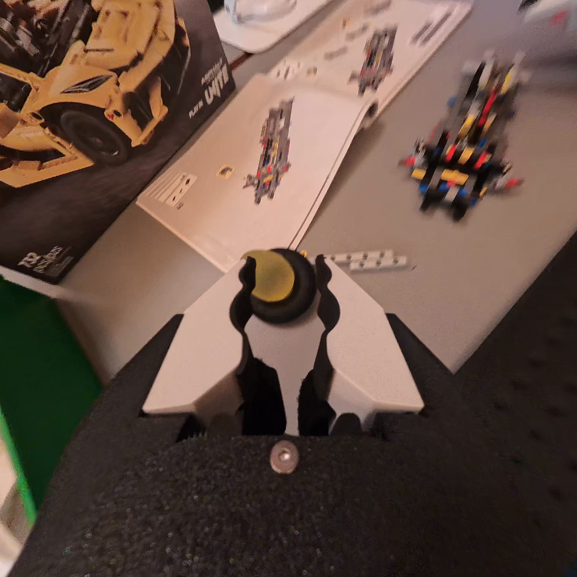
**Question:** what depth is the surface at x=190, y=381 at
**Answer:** Depth: 0.069 m.

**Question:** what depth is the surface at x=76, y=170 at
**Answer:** Depth: 0.262 m.

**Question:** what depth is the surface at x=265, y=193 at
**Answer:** Depth: 0.294 m.

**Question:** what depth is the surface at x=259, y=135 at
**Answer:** Depth: 0.324 m.

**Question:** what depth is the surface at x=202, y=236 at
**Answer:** Depth: 0.288 m.

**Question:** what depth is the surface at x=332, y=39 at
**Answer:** Depth: 0.378 m.

